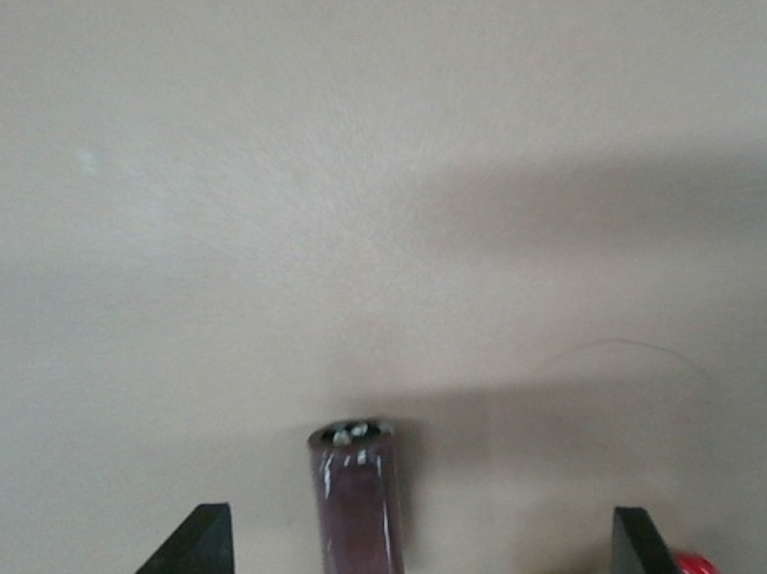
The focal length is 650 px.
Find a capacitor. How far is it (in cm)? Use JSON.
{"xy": [358, 514], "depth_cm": 22.1}
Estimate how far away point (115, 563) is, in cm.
25.7
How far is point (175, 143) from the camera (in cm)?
22.8
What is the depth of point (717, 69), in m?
0.211
